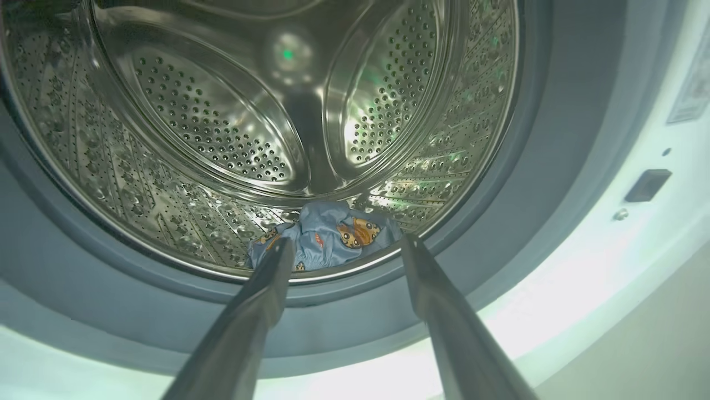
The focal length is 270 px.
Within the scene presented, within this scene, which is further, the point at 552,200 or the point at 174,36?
the point at 174,36

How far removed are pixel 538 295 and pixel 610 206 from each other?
85 mm

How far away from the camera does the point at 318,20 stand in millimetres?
345

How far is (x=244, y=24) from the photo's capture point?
0.34 meters

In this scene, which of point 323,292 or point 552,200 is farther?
point 323,292

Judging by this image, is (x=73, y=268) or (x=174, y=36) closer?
(x=73, y=268)

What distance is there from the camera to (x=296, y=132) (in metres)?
0.42

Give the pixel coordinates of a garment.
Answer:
(331,238)

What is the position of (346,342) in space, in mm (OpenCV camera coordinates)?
(-5, 111, 202)

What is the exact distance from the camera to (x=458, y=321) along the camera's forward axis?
7.0cm

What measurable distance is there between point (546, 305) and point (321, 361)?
17.5 centimetres

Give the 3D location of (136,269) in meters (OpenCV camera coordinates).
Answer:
(-0.151, 0.054, 0.186)

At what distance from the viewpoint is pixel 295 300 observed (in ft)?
0.77

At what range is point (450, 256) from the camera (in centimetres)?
20.3

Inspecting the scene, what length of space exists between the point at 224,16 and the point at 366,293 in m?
0.35

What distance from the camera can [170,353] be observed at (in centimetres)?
16.9

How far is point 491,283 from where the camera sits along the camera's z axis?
0.570 feet

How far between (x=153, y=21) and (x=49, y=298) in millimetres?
322
